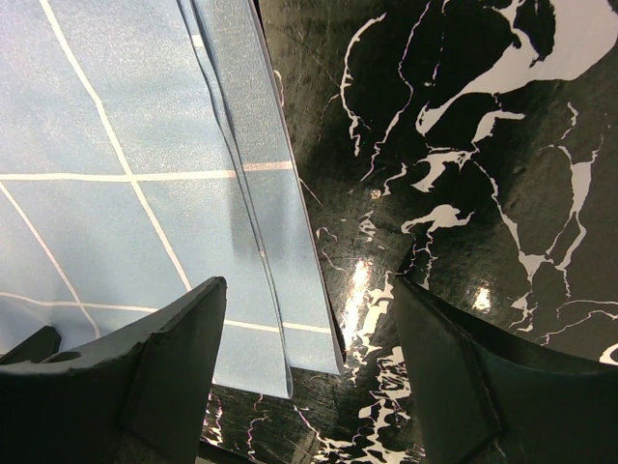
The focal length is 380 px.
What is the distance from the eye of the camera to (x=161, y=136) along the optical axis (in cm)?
13.8

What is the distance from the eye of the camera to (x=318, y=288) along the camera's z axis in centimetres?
16.5

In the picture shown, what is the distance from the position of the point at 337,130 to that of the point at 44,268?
0.197m

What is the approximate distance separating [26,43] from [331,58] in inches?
4.24

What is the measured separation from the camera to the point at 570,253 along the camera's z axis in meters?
0.122

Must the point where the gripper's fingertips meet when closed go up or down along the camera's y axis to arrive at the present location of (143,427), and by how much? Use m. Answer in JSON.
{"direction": "down", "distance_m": 0.020}

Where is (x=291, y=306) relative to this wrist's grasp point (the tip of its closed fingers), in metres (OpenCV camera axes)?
(-0.008, 0.014, 0.029)

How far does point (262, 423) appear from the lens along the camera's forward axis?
0.893 feet

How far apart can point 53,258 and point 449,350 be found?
0.213 meters

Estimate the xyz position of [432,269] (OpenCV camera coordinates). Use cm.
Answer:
(4.5, 1.2, 14.2)

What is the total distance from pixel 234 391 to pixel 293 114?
202 mm

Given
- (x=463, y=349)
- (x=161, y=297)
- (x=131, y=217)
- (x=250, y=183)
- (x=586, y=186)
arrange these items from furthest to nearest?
(x=161, y=297) > (x=131, y=217) > (x=250, y=183) > (x=586, y=186) > (x=463, y=349)

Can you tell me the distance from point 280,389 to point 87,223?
142 mm

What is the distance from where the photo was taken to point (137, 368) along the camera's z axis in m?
0.075

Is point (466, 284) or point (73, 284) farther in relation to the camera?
point (73, 284)

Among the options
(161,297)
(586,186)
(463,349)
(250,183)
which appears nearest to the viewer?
(463,349)

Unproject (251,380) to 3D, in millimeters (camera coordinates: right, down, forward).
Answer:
(-38, 89, 234)

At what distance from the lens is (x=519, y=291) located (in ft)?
0.449

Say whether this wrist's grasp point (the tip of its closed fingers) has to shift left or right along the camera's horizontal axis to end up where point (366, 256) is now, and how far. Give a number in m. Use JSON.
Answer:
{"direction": "right", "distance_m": 0.023}

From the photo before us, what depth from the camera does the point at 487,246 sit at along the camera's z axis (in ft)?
0.424

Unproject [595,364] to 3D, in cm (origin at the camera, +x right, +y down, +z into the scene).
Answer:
(5.1, 2.3, 6.7)

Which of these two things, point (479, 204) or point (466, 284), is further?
point (466, 284)

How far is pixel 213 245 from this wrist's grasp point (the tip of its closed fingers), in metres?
0.047

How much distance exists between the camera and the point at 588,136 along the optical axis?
10.0 cm

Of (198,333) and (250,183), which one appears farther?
(250,183)

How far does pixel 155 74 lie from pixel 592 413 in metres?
0.138

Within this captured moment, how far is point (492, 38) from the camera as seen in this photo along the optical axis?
3.63 inches
